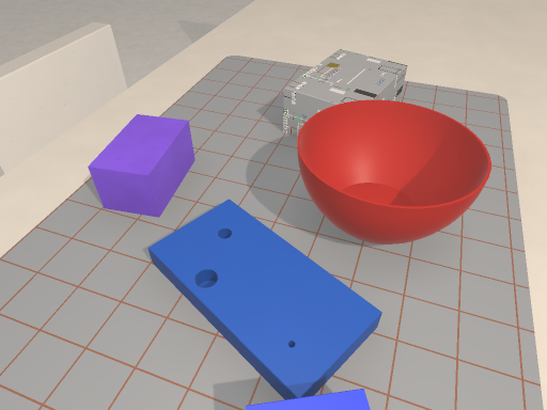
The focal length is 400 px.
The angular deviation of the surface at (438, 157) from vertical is 23 deg.
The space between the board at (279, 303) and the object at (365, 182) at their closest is 3 cm.
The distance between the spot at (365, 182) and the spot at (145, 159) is 20 cm.
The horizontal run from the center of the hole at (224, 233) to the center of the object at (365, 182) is 13 cm.
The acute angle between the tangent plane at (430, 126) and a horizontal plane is 81 deg.
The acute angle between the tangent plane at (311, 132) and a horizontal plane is 83 deg.
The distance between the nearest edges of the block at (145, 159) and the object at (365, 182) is 12 cm.
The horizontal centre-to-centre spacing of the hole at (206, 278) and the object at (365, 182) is 16 cm.
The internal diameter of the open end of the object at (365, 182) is 14 cm.
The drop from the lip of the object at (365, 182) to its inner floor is 7 cm.
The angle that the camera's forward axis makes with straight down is 47 deg.
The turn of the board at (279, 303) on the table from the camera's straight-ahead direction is 44 deg.
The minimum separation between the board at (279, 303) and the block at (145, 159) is 4 cm.
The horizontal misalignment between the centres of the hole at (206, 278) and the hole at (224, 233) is 4 cm.
